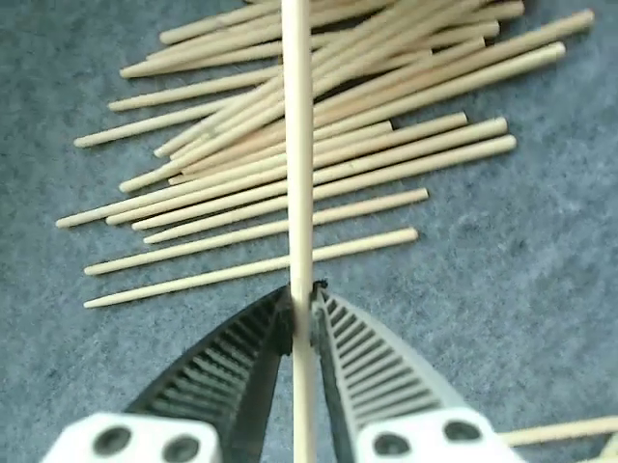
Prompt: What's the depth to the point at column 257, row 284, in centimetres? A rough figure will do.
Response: 23

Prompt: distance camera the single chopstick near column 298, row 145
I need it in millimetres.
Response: 111

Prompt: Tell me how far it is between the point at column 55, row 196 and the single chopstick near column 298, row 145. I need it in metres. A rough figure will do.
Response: 0.21

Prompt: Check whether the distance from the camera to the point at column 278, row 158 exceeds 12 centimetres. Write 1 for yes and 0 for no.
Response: 1

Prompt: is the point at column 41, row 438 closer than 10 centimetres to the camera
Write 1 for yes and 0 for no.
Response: 0

